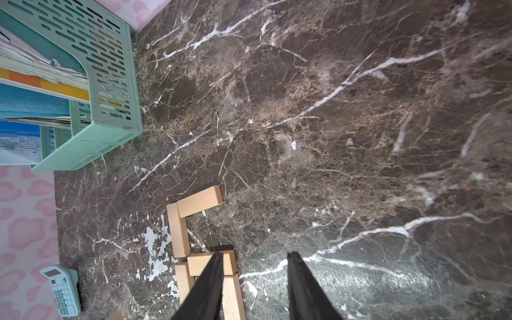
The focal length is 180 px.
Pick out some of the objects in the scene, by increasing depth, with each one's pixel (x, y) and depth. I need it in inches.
- wooden block: [232, 302], 10.6 in
- wooden block: [211, 197], 11.4 in
- wooden block: [197, 262], 11.8 in
- wooden block: [185, 282], 12.3 in
- wooden block: [178, 231], 12.7 in
- green plastic file holder: [99, 40], 14.2 in
- teal calculator: [63, 281], 19.6 in

